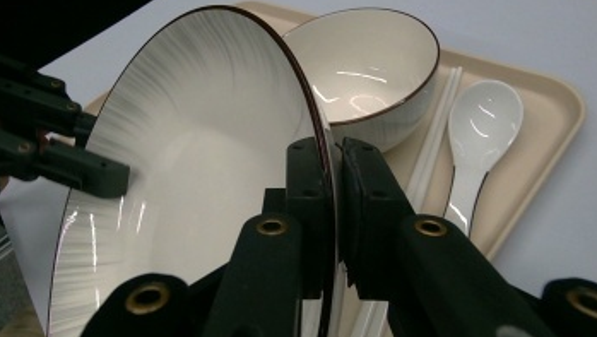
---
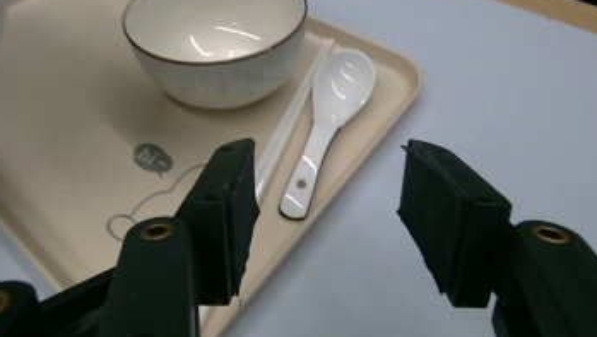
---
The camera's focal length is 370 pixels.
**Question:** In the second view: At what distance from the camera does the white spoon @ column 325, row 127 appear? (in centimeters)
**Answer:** 24.6 centimeters.

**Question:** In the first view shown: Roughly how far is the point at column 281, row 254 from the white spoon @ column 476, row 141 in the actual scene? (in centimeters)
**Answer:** 20.7 centimeters.

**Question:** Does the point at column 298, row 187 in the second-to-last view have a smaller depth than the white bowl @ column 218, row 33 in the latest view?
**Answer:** Yes.

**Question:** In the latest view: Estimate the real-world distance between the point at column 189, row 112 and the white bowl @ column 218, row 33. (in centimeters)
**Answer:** 6.9 centimeters.

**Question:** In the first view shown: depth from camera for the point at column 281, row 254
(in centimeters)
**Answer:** 6.5 centimeters.

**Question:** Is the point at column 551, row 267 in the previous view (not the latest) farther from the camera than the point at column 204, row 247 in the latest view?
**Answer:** Yes.

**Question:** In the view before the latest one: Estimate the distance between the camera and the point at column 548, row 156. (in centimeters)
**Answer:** 22.2 centimeters.

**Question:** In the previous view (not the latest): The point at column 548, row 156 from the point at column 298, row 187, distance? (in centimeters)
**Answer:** 20.5 centimeters.

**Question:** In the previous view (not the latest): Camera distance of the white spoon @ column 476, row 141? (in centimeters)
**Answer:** 23.4 centimeters.

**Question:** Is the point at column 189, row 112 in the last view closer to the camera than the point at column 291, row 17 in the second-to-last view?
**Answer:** Yes.

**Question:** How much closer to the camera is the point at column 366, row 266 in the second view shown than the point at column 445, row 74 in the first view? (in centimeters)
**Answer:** 8.4 centimeters.

